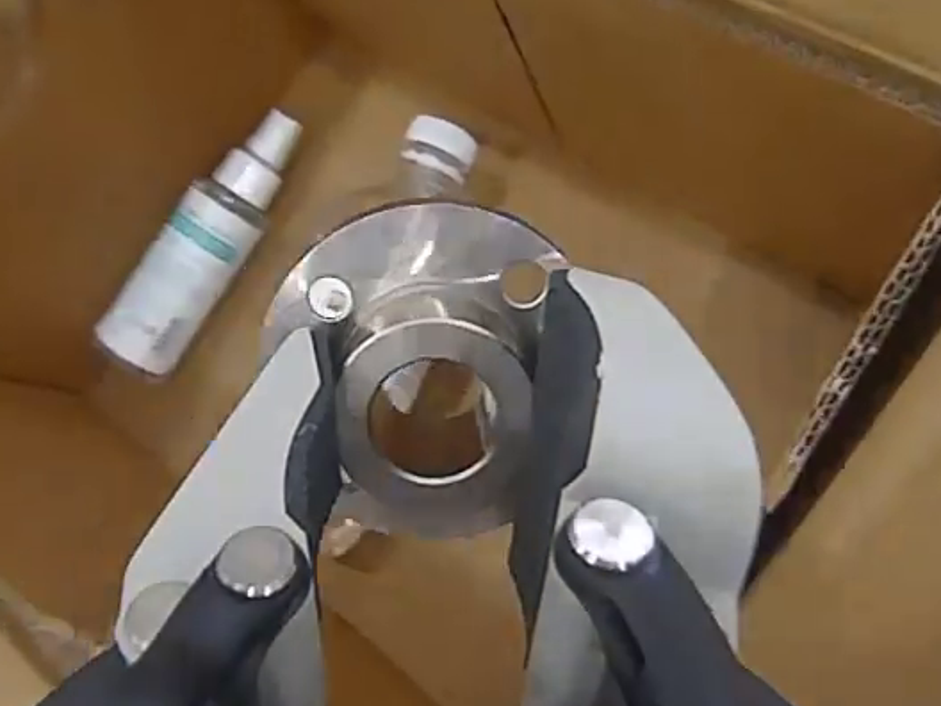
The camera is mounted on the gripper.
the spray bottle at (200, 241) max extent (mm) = 138
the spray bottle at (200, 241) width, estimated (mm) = 39
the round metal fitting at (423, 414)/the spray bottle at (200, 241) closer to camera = round metal fitting
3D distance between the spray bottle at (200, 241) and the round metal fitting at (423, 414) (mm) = 284
